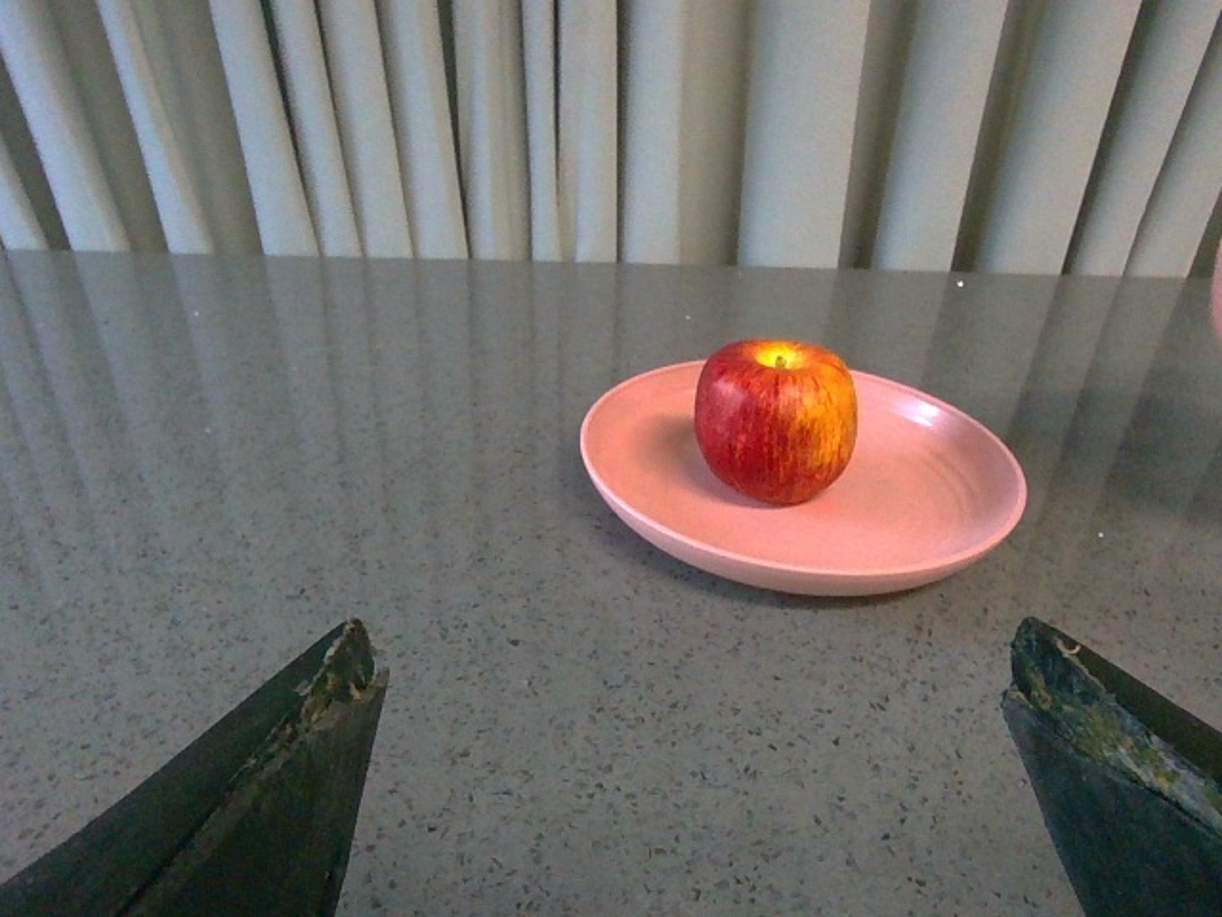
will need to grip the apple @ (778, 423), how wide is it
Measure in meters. 0.068 meters.
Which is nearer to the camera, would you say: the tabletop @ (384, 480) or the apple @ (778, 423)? The apple.
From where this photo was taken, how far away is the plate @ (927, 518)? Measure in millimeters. 332 millimeters.
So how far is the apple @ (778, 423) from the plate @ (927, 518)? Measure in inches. 3.3 inches.
